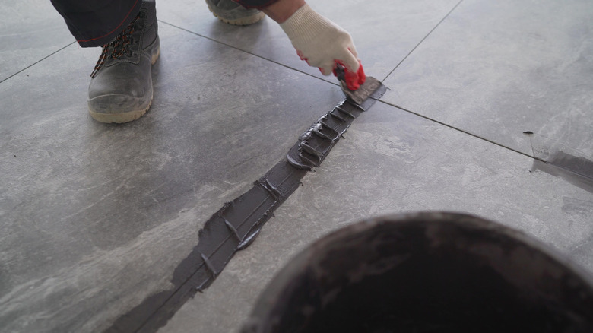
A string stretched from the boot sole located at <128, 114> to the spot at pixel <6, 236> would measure 31.2 cm.
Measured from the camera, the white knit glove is 92.5 cm away.
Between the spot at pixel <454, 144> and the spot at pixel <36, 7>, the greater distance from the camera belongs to the spot at pixel <36, 7>.
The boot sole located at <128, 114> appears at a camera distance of 97.3 cm.
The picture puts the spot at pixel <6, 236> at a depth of 79.6 cm.
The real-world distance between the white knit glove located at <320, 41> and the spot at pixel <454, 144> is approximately 31.9 cm.
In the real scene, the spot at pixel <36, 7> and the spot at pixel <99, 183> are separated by 75.9 cm, point to point.
